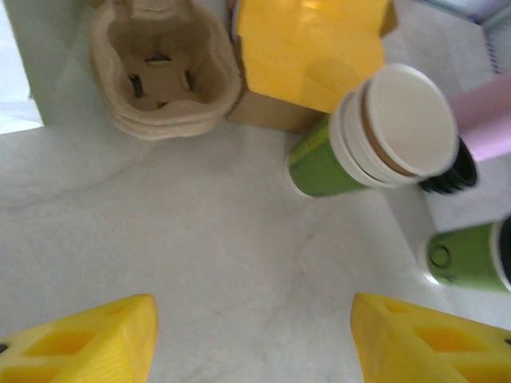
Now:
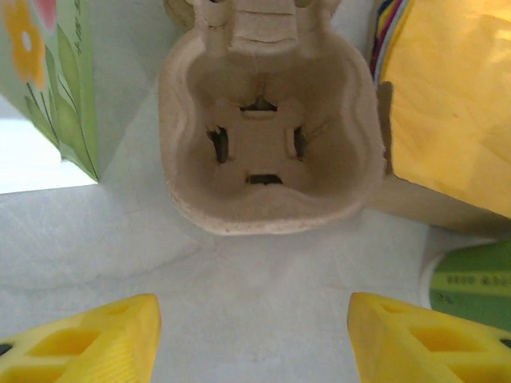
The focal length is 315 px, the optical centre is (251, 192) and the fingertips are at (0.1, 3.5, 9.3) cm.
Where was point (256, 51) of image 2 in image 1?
[150, 18]
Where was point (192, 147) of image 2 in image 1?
[120, 81]
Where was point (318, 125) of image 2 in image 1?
[199, 66]
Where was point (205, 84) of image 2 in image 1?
[118, 43]
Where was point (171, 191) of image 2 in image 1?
[114, 106]
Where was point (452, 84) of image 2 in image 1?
[280, 36]
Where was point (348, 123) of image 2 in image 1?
[215, 59]
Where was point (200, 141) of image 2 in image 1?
[125, 79]
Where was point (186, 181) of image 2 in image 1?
[123, 99]
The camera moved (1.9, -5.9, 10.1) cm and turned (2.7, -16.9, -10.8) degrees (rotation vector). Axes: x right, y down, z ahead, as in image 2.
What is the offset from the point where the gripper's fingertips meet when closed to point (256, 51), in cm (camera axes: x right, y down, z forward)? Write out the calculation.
Match in image 1: (150, 18)
Lens distortion: small
Corrected for the turn = (150, 18) rotated by (-2.7, 16.9, 10.8) degrees = (277, 36)
Parallax in x = 277 - 256 = 21 px
Pixels from centre = 277 - 251 = 26 px
Depth = (focal length * move right - pixels from centre * move ahead) / parallax = (315 * 1.9 - 26 * 10.1) / 21 = (598.5 - 262.6) / 21 = 335.9 / 21 = 16.0 cm
Right of the camera = (x - centre x) * depth / focal length = (256 - 251) * 16.0 / 315 = 0.3 cm
Down from the camera = (y - centre y) * depth / focal length = (51 - 192) * 16.0 / 315 = -7.2 cm
From the fingertips = (right, down, depth) - fingertips = (0.3, -7.2, 16.0) - (0.1, 3.5, 9.3) = (0.2, -10.7, 6.7) cm
Would the fingertips close on that exact spot? no
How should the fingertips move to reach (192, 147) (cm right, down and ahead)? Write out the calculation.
Match in image 1: (120, 81)
Lens distortion: small
Corrected for the turn = (120, 81) rotated by (-2.7, 16.9, 10.8) degrees = (240, 91)
Parallax in y = 91 - 147 = -56 px
Pixels from centre = 91 - 192 = -101 px
Depth = (focal length * move down - pixels from centre * move ahead) / parallax = (315 * (-5.9) - (-101) * 10.1) / (-56) = (-1858.5 - (-1020.1)) / (-56) = -838.4 / (-56) = 15.0 cm
Right of the camera = (x - centre x) * depth / focal length = (192 - 251) * 15.0 / 315 = -2.8 cm
Down from the camera = (y - centre y) * depth / focal length = (147 - 192) * 15.0 / 315 = -2.1 cm
From the fingertips = (right, down, depth) - fingertips = (-2.8, -2.1, 15.0) - (0.1, 3.5, 9.3) = (-2.9, -5.6, 5.7) cm
Would the fingertips close on that exact spot? no
